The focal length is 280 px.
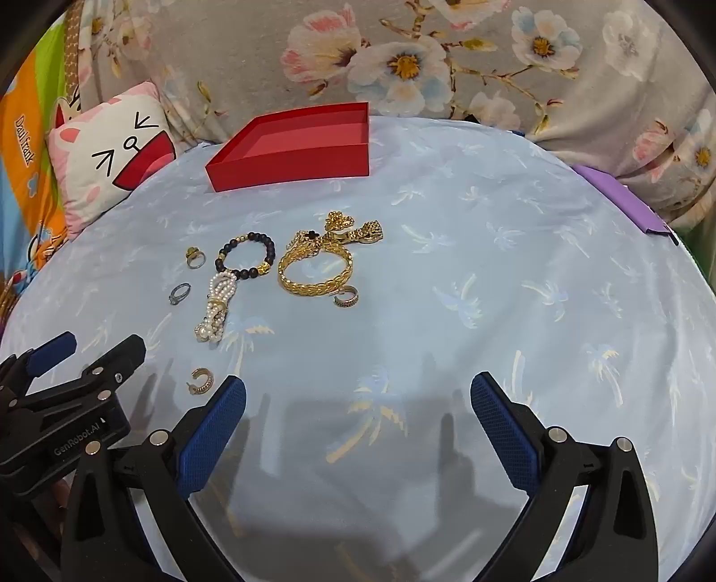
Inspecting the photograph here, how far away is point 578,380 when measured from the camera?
0.442 ft

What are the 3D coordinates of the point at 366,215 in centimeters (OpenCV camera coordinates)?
(0.7, -8.8, 27.6)

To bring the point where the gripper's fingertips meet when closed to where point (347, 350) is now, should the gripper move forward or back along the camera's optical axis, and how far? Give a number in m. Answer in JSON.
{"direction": "forward", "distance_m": 0.037}

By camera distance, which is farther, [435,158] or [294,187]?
[435,158]

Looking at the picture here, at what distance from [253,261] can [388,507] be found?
214mm

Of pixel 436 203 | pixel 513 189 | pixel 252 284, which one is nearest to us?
pixel 252 284

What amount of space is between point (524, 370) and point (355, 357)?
10.6cm

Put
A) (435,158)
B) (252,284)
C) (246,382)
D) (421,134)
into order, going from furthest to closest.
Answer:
(421,134)
(435,158)
(252,284)
(246,382)

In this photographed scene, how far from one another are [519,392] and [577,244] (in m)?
0.214

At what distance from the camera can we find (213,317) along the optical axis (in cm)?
17.1

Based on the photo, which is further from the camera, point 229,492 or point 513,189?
point 513,189

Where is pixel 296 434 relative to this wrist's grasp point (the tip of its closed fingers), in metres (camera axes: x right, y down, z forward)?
(-0.035, 0.034, 0.002)

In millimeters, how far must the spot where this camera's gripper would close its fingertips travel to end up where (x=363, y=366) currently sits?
29

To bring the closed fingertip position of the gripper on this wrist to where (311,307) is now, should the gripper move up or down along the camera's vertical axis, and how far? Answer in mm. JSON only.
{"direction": "up", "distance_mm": 32}

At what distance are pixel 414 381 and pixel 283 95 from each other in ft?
2.136

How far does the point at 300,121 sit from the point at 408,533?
0.632 metres

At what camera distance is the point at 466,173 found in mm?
351

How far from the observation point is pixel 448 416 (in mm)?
133

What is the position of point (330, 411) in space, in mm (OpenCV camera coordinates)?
(-15, 59, 140)

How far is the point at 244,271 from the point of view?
214mm

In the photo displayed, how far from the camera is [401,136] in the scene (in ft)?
1.399

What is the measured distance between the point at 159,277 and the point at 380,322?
0.223 metres

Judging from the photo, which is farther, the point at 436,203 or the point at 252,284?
the point at 436,203

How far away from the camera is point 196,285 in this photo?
0.701 ft

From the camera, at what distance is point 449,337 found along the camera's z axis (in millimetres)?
168

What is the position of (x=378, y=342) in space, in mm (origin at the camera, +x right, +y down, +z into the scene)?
(12, 25, 169)

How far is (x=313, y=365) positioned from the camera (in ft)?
0.525
